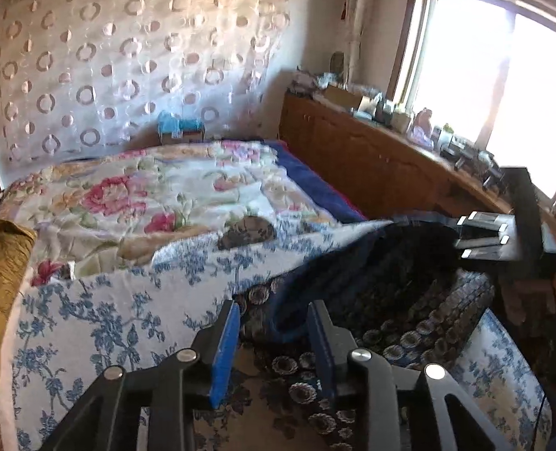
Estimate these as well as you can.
- floral quilt pixel: (146, 193)
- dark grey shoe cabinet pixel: not in view
- farther one between the wooden cabinet at (358, 152) and the point at (300, 75): the point at (300, 75)
